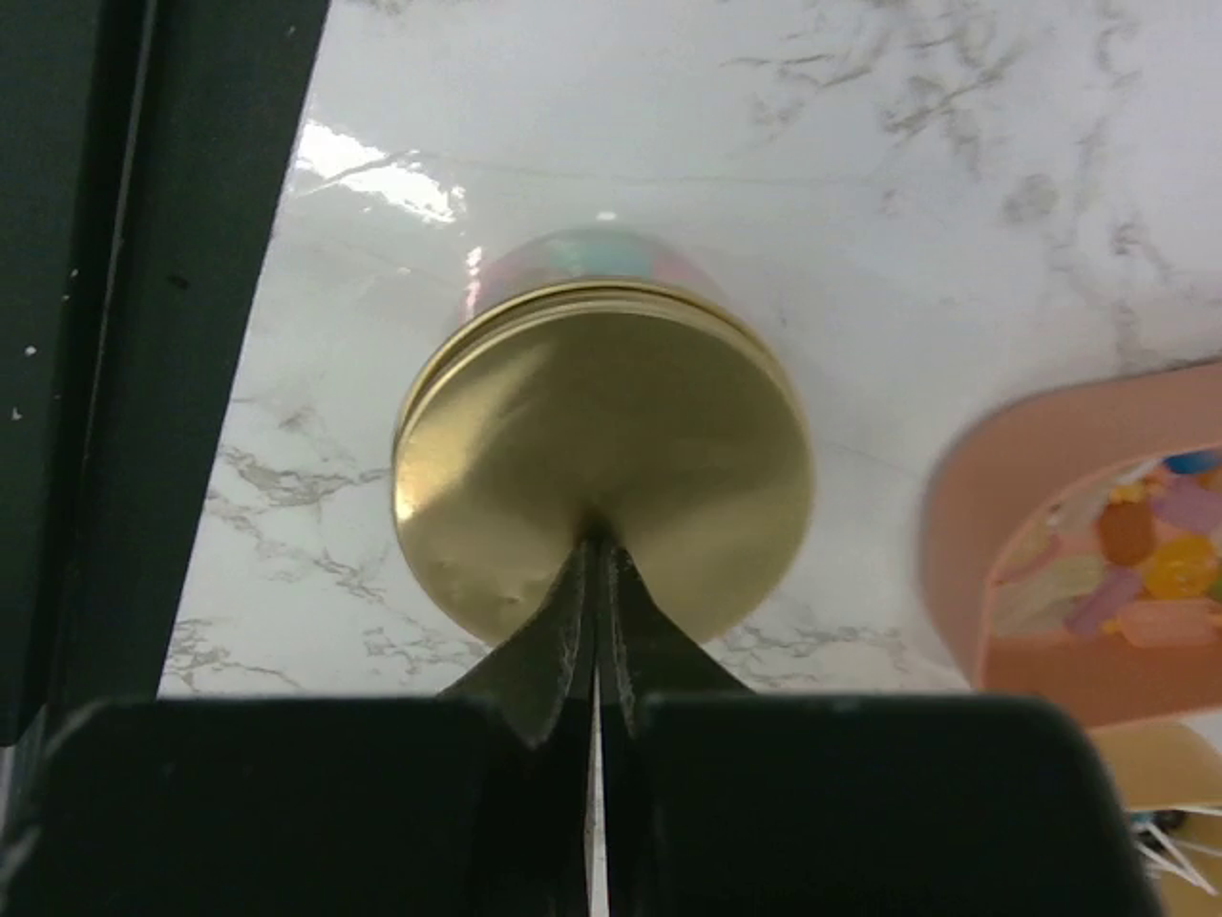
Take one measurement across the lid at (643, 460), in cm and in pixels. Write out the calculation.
Physical size ≈ 7.8 cm
Edges: (393, 463), (810, 459)
Size in the image = √((810 − 393)² + (463 − 459)²) = 417 px
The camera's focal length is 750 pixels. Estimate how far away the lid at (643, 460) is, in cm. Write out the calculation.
Distance from the camera = focal length × physical size ÷ size in the image = 750 × 7.8 ÷ 417 = 14.0 cm
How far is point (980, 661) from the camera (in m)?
0.207
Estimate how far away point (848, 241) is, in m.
0.189
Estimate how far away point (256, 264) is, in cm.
18.4
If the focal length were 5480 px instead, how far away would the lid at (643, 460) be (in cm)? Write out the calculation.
Distance from the camera = focal length × physical size ÷ size in the image = 5480 × 7.8 ÷ 417 = 102.5 cm
